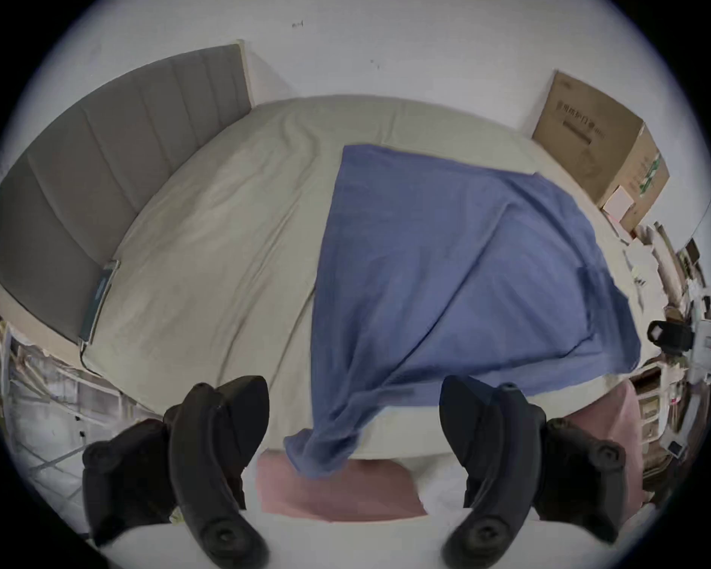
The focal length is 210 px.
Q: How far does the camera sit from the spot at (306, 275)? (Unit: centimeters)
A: Looks like 23.1 centimeters.
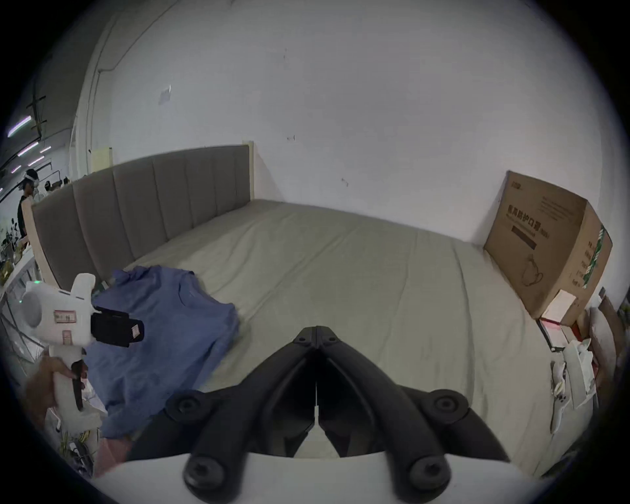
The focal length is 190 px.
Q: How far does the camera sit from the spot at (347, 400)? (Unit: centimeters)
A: Looks like 6.2 centimeters.
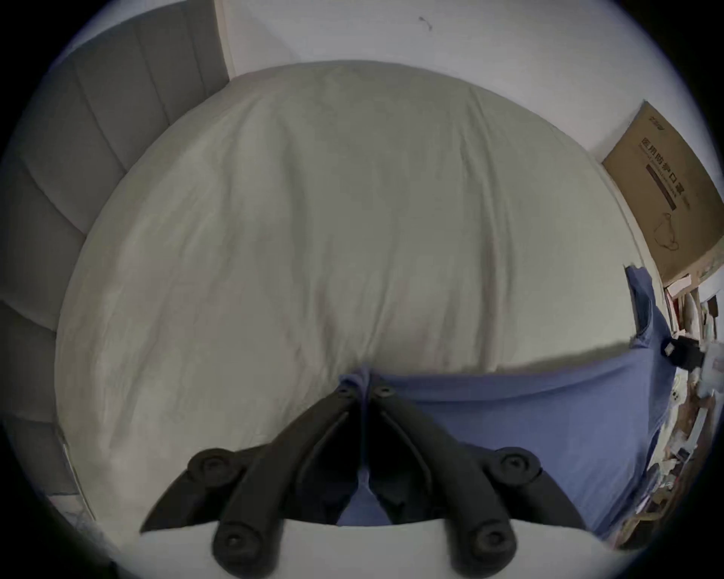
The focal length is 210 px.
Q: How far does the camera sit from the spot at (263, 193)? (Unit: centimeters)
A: Looks like 14.6 centimeters.
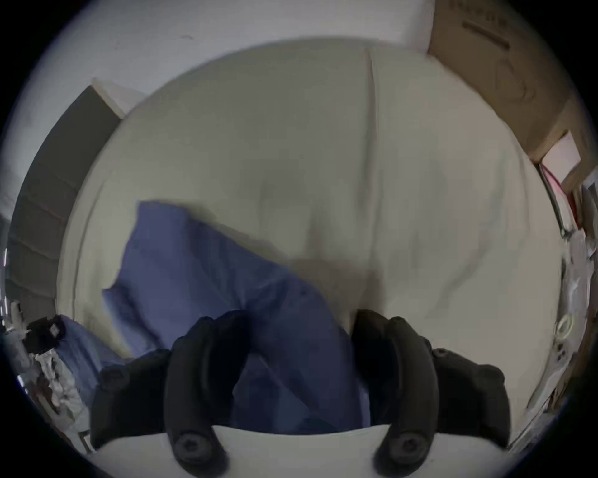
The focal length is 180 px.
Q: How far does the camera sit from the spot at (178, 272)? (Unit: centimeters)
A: Looks like 11.1 centimeters.
